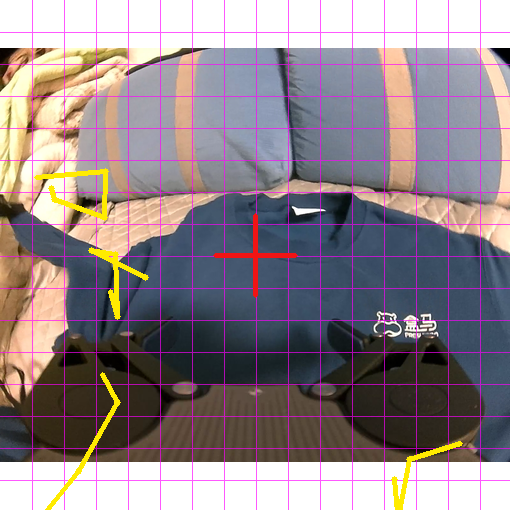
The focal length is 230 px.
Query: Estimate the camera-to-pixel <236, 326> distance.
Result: approximately 210 mm
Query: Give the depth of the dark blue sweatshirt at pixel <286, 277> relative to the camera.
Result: approximately 243 mm
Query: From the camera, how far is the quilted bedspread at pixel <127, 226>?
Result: approximately 459 mm
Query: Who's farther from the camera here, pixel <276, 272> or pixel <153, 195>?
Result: pixel <153, 195>
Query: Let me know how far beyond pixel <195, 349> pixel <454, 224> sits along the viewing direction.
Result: approximately 50 mm
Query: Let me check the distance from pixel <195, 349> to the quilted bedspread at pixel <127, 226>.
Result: approximately 377 mm
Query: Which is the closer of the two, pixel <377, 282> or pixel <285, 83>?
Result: pixel <377, 282>
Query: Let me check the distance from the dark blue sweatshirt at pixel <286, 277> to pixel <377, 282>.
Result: approximately 93 mm
